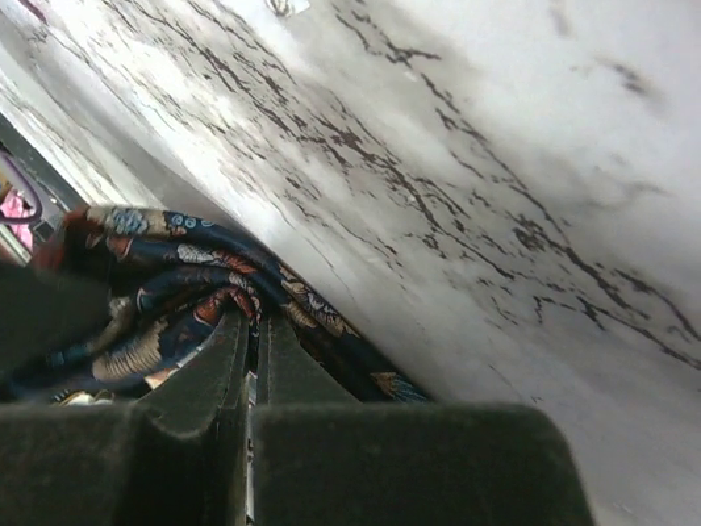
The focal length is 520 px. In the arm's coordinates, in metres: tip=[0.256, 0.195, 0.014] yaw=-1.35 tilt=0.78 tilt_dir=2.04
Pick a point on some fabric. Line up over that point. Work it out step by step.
Fabric: at (172, 267)
Where the gripper would land: (277, 298)
Offset right in the image ≈ -0.024 m
Offset up in the image ≈ 0.013 m
Image right, in the arm's axes = (cos(yaw), sin(yaw)) = (cos(-1.35), sin(-1.35)) = (0.219, -0.976)
Image up, in the arm's axes = (-sin(yaw), cos(yaw)) = (0.976, 0.219)
Move = offset right · image right + offset up · image up = -0.024 · (0.219, -0.976) + 0.013 · (0.976, 0.219) = (0.007, 0.026) m
New position = tip + move = (0.256, 0.195) + (0.007, 0.026) = (0.263, 0.221) m
Length of the move = √(0.007² + 0.026²) = 0.027 m
Already lined up (within 0.02 m)? 0.027 ≥ 0.02, so no
